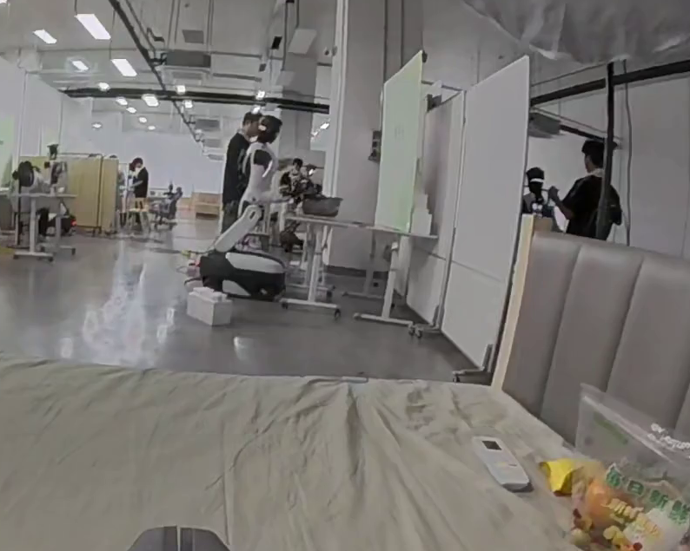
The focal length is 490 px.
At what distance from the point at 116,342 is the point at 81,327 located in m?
0.364

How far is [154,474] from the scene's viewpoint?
21.02 inches

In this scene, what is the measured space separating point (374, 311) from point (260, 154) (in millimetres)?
1608

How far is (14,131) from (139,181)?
224.5 centimetres

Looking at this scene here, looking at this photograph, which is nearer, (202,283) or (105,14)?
(202,283)

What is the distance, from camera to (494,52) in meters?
6.623

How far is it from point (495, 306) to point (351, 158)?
11.163 ft

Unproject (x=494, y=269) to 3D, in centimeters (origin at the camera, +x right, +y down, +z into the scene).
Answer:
(86.6, -4.5, 283.0)

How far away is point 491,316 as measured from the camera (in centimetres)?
279.7

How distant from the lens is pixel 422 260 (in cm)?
411.7

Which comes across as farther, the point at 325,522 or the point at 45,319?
the point at 45,319

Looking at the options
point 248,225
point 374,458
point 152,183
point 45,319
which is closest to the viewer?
point 374,458

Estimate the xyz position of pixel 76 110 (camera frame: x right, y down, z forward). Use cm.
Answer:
(-389.1, -264.7, 648.9)

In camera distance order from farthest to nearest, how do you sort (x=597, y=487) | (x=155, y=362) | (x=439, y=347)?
(x=439, y=347), (x=155, y=362), (x=597, y=487)

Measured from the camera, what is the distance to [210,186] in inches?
278.67

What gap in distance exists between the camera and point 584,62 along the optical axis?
106.3 cm

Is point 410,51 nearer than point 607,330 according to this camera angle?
No

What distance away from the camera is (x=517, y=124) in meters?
2.606

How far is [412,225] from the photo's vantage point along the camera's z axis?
3.779 metres

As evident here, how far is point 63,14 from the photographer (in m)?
6.091

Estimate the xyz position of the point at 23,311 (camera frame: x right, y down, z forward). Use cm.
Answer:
(-215.0, 21.5, 282.1)

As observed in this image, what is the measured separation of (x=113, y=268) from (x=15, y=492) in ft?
15.183

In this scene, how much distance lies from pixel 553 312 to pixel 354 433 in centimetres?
46.6
